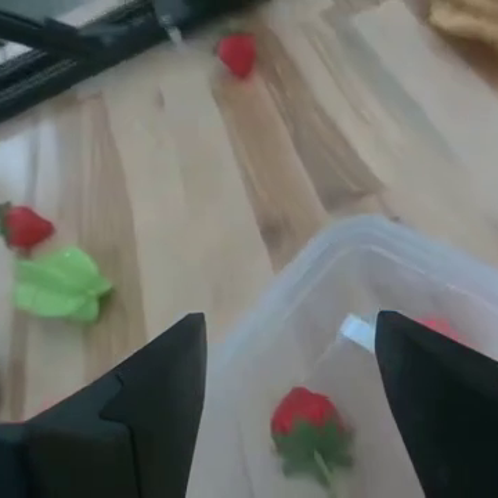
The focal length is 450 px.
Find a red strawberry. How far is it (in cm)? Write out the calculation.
Location: (237, 50)
Endpoints: (236, 33), (236, 76)
Apparent size = 76 - 33 = 43 px
Actual size ≈ 3.6 cm
Distance from the camera = focal length × actual size / apparent size = 450 × 3.6 / 43 = 37.7 cm
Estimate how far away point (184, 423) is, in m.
0.084
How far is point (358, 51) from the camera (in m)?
0.357
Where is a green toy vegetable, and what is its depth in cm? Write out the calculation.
Location: (61, 285)
Endpoints: (16, 275), (110, 288)
Apparent size = √((110 - 16)² + (288 - 275)²) = 95 px
Actual size ≈ 6.0 cm
Distance from the camera = focal length × actual size / apparent size = 450 × 6.0 / 95 = 28.4 cm
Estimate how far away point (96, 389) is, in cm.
6.8
